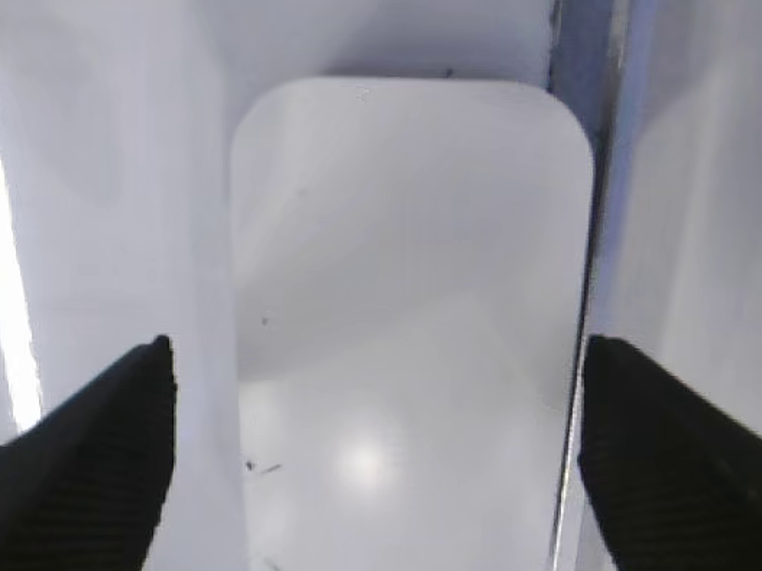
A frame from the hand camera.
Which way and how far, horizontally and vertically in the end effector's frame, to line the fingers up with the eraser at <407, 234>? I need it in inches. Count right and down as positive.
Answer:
0.2, -1.0
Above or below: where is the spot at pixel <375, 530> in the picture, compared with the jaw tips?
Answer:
Below.
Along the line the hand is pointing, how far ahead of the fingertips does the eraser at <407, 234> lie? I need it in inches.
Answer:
0.3
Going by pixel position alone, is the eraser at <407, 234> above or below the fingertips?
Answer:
Above.
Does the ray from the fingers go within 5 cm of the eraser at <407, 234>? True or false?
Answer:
True.
